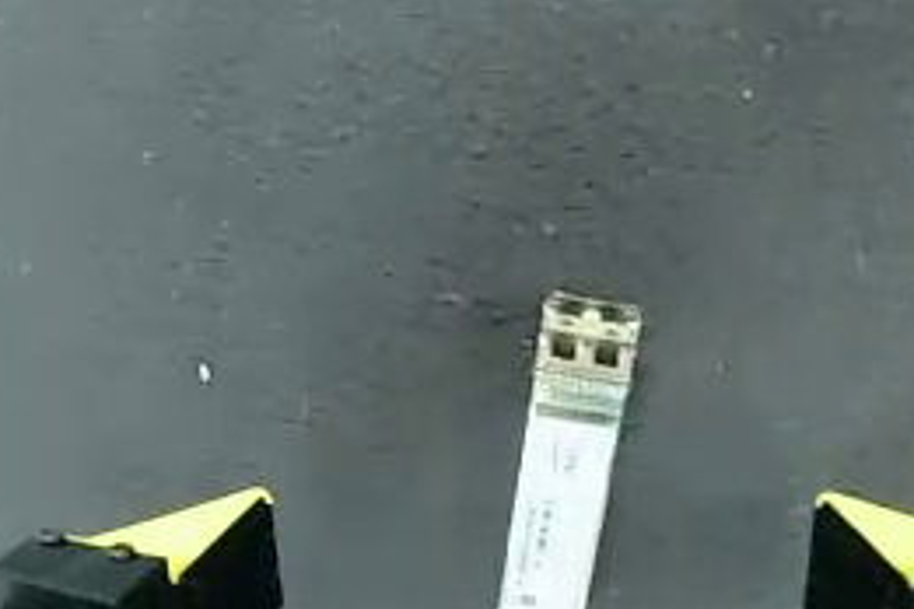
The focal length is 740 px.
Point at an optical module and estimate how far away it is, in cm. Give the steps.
Position in the image: (562, 512)
Edges: (520, 458), (610, 473)
Size in pixels = √((610 - 520)² + (473 - 458)²) = 91 px
Physical size ≈ 1.4 cm
Distance = focal length × physical size / size in pixels = 740 × 1.4 / 91 = 11.4 cm
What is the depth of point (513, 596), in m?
0.115
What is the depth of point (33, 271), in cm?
12.4
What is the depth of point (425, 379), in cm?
11.7
